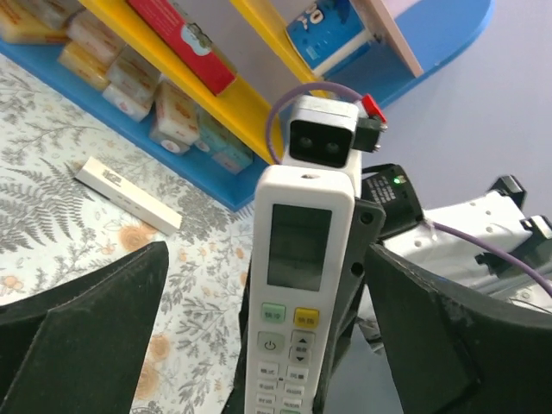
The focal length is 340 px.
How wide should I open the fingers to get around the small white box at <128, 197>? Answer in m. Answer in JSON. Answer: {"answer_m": 0.035}
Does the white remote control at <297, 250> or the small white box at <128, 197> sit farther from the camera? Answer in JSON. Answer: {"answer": "small white box"}
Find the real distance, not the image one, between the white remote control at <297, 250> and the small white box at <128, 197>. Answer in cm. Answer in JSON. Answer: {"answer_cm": 38.1}
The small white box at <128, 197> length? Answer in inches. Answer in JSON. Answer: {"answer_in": 5.9}
